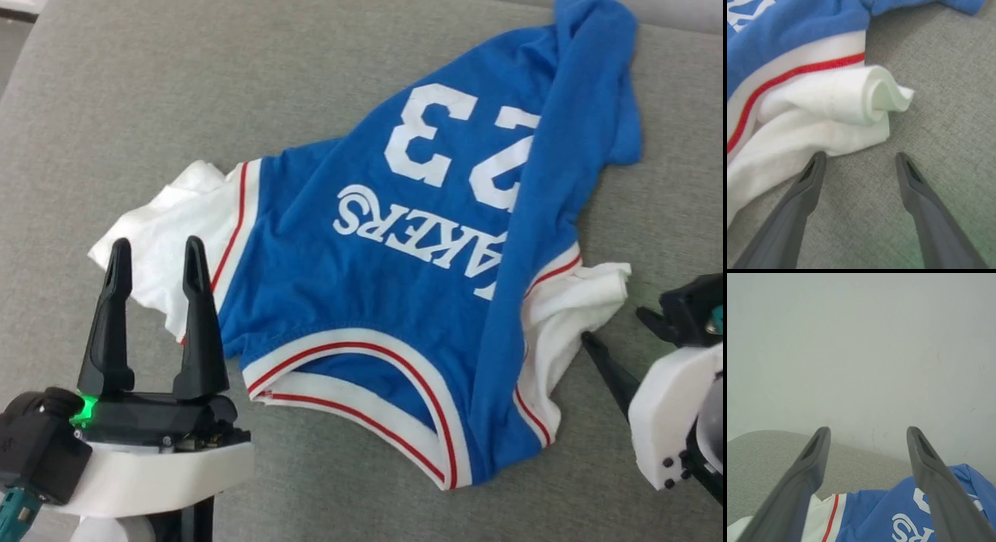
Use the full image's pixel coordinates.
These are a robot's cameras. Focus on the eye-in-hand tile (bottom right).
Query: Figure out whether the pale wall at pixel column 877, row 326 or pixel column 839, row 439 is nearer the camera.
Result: The pale wall at pixel column 877, row 326
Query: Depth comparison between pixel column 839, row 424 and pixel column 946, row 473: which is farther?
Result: Pixel column 839, row 424
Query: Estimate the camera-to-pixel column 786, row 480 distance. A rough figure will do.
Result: Approximately 72 millimetres
